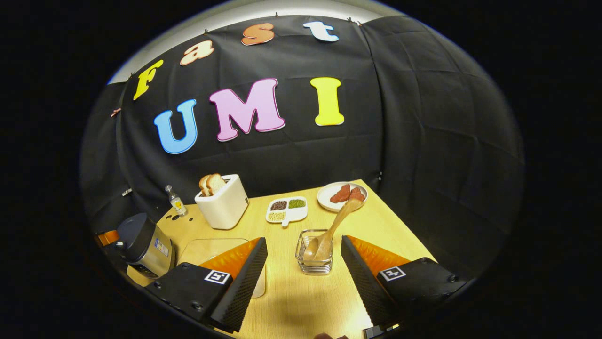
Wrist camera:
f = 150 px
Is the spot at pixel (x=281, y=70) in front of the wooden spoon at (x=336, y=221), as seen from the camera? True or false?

False

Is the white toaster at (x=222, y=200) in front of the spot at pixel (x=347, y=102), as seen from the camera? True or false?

True

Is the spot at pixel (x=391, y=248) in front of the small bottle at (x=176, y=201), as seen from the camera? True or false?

True

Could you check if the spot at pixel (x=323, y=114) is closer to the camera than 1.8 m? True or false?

True

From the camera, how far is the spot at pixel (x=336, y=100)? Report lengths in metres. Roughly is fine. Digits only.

0.71

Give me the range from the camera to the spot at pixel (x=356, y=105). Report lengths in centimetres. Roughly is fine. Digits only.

73

